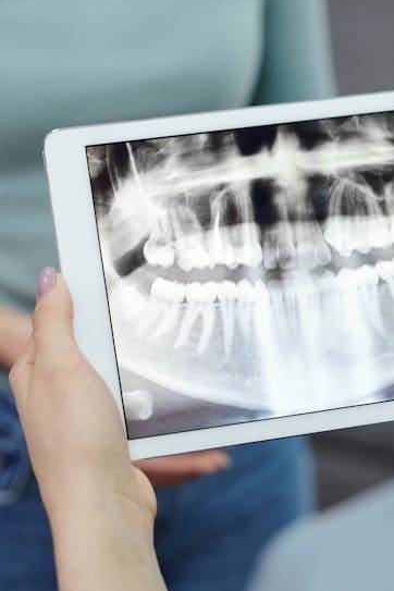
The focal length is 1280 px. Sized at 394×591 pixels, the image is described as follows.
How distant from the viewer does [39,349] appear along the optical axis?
2.62ft

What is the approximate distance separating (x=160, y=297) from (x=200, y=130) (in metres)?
0.12

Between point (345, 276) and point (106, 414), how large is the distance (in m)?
0.21

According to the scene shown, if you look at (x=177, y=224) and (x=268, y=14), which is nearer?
(x=177, y=224)

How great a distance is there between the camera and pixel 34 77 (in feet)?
3.14

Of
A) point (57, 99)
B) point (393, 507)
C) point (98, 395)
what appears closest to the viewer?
point (393, 507)

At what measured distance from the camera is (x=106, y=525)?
0.68 meters

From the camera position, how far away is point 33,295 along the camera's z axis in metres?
1.01

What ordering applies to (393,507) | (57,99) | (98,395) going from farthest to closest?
(57,99) > (98,395) > (393,507)

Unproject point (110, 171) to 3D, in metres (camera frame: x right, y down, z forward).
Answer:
(-0.06, -0.08, 0.85)

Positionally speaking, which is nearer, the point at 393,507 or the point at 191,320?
the point at 393,507

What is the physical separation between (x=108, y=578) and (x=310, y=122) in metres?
0.37

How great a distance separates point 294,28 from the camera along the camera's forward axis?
3.49 feet

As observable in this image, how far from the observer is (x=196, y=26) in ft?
3.29

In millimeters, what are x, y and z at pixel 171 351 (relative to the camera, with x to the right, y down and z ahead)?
(-17, 36, 842)

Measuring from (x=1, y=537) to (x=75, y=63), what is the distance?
1.21ft

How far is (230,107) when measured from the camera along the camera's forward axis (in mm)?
1038

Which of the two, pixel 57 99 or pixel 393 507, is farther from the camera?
pixel 57 99

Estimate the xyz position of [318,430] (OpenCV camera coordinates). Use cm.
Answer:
(8, 9, 85)

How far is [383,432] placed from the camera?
5.58ft

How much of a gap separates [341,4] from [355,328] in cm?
119

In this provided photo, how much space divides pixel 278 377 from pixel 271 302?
0.17ft

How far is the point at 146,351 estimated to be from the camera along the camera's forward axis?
0.84m
